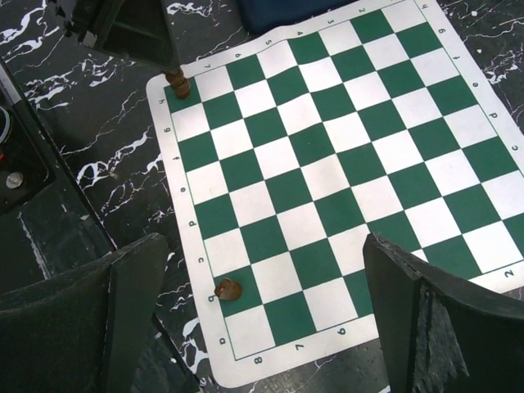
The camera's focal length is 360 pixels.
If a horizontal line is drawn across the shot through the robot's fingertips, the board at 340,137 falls above it.
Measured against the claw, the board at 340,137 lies right.
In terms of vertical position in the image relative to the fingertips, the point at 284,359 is further down.
